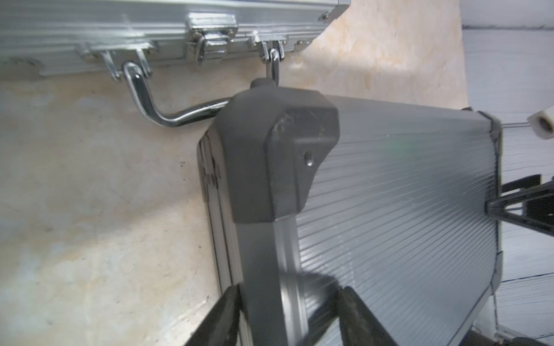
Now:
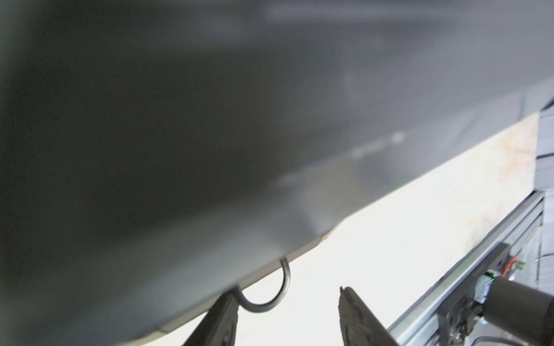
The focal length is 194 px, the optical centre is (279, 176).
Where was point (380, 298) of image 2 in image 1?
out of view
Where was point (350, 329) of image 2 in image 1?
on the gripper
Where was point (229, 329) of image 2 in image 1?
on the gripper
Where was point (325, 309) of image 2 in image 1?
out of view
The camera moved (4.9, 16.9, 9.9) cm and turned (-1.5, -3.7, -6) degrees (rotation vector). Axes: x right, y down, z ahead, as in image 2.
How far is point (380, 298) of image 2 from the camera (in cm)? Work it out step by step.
Same point in image 1: out of view, so can't triangulate
Depth ≈ 18.6 cm
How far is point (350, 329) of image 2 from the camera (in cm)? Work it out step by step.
Same point in image 1: it moves with the camera, so can't triangulate
Depth ≈ 7.5 cm
